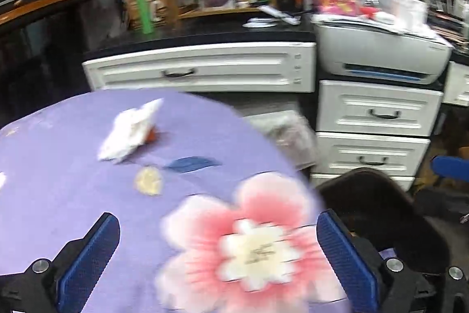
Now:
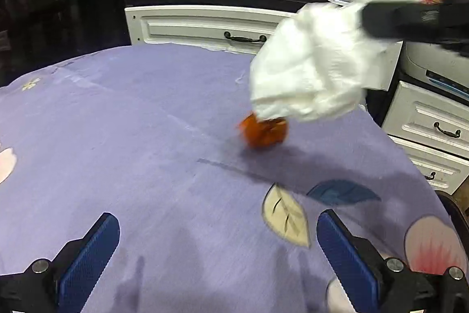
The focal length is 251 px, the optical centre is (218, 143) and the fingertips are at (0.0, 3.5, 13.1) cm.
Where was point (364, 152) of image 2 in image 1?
[216, 136]
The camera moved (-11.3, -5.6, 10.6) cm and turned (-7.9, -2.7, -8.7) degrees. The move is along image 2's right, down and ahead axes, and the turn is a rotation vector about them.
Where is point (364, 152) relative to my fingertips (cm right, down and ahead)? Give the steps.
In image 1: (216, 136)
Lens distortion: too large to triangulate
Depth by eye ≈ 20.0 cm
Right of the camera ≈ 13.3 cm
Down from the camera ≈ 0.9 cm
Offset = (right, down, depth) − fingertips = (13.3, 0.9, 20.0) − (0.0, 3.5, 13.1) = (13.3, -2.6, 6.9) cm
Would the fingertips close on that exact spot? no
